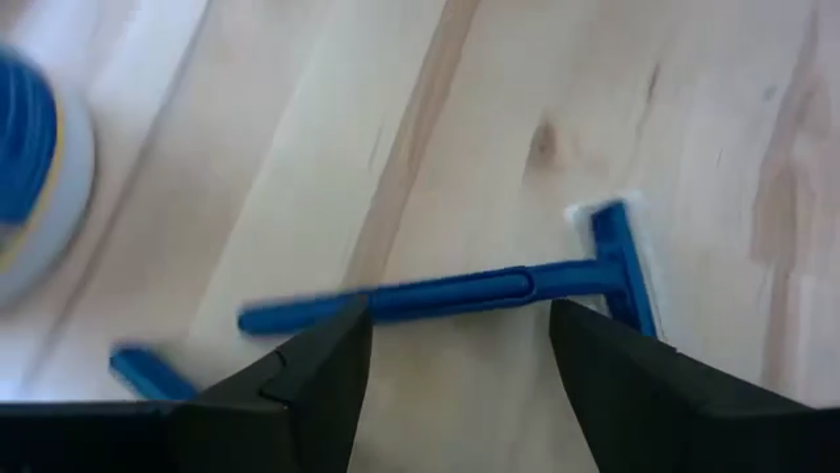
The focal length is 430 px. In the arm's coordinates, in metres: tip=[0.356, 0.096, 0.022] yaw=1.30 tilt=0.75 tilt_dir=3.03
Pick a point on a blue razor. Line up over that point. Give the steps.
Blue razor: at (458, 289)
Where the gripper would land: (463, 317)
Error right in the image ≈ -0.001 m
Error up in the image ≈ 0.007 m
Image right, in the arm's axes = (cos(yaw), sin(yaw)) = (cos(1.30), sin(1.30)) = (0.267, 0.964)
Image up, in the arm's axes = (-sin(yaw), cos(yaw)) = (-0.964, 0.267)
Move = error right * image right + error up * image up = -0.001 * (0.267, 0.964) + 0.007 * (-0.964, 0.267) = (-0.007, 0.001) m
New position = tip + move = (0.356, 0.096) + (-0.007, 0.001) = (0.349, 0.097) m
Length of the move = sqrt((-0.007)^2 + 0.001^2) = 0.007 m
Lined up already (within 0.02 m)? 0.007 < 0.02, so yes
